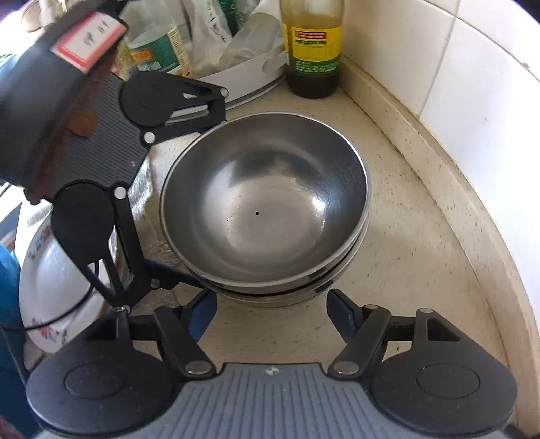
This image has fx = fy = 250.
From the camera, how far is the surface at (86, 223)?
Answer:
approximately 0.108 meters
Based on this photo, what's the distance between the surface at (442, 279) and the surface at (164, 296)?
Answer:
approximately 0.241 meters
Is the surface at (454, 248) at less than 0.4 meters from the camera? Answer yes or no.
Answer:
yes
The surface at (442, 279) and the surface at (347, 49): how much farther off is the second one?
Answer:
approximately 0.064 meters
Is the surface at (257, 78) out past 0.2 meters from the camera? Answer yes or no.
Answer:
yes
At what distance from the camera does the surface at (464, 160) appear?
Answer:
approximately 0.169 meters
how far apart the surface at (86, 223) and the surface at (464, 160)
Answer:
approximately 0.285 meters
